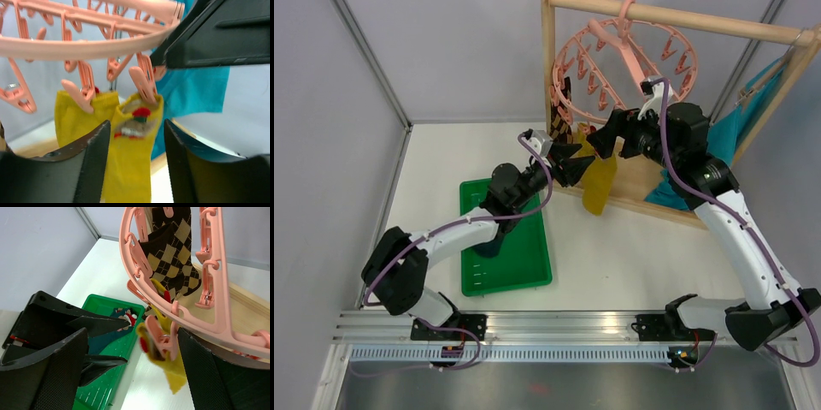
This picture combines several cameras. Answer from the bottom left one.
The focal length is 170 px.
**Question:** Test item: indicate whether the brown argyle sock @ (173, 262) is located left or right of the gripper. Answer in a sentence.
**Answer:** With the gripper as reference, the brown argyle sock @ (173, 262) sits to the right.

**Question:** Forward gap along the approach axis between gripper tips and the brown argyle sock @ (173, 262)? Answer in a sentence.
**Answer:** The fingertips would draw even with the brown argyle sock @ (173, 262) after a forward move of 8.8 in.

